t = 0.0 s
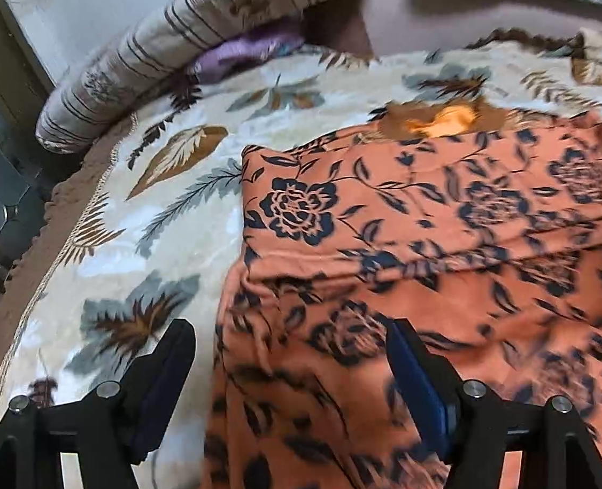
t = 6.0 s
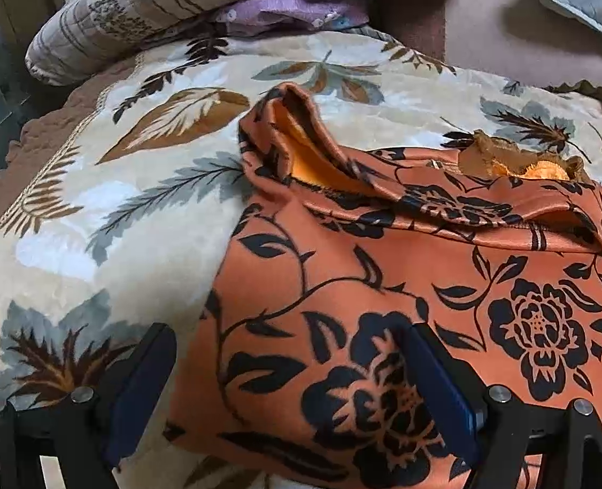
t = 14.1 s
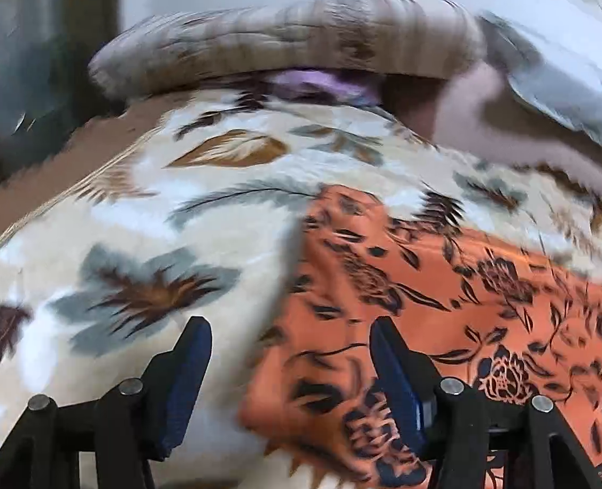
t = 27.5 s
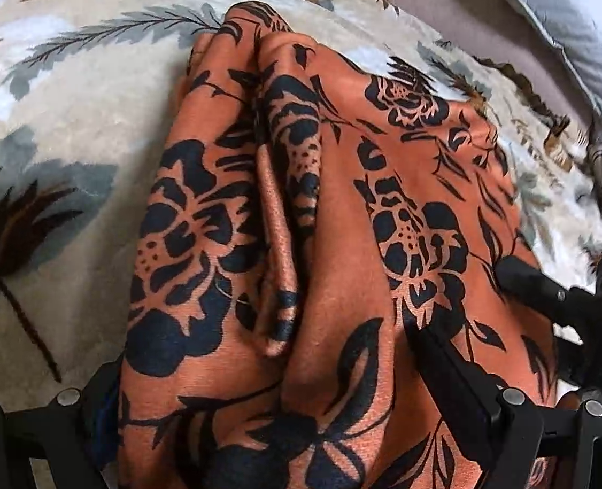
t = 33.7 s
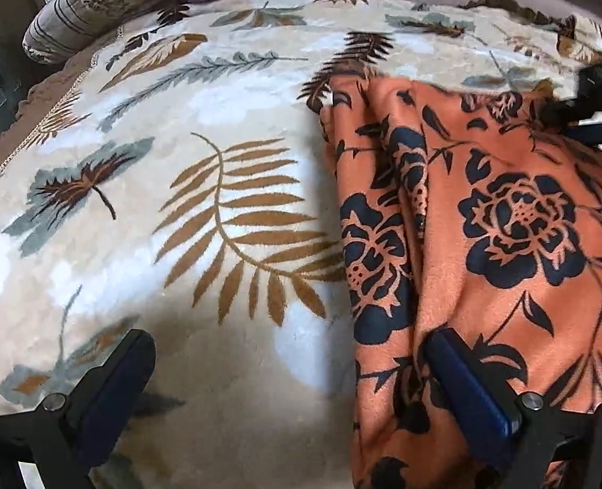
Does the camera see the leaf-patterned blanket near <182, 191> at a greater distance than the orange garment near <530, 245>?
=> Yes
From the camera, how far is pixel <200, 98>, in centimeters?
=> 29.9
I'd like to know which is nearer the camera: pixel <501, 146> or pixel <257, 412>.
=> pixel <257, 412>
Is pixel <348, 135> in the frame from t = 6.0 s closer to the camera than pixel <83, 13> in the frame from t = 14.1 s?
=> Yes
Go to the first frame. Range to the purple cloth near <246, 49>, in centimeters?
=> 47.4
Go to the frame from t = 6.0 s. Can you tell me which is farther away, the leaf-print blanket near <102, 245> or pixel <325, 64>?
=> pixel <325, 64>
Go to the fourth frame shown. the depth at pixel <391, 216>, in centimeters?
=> 11.9
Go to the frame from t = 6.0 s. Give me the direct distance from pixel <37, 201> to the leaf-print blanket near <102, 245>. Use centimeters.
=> 13.2
